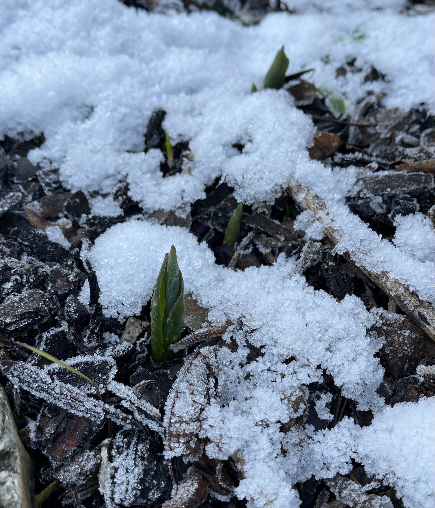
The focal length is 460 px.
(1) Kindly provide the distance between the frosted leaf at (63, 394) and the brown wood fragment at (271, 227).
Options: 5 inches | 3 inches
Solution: 5 inches
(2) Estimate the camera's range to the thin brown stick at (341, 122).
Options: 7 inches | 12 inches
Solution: 12 inches
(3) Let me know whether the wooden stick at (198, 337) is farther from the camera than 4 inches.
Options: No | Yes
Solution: Yes
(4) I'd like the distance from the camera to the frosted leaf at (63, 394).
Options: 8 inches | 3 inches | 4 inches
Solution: 8 inches
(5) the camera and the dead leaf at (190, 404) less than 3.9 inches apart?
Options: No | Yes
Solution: No
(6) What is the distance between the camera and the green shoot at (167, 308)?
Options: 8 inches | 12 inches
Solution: 8 inches
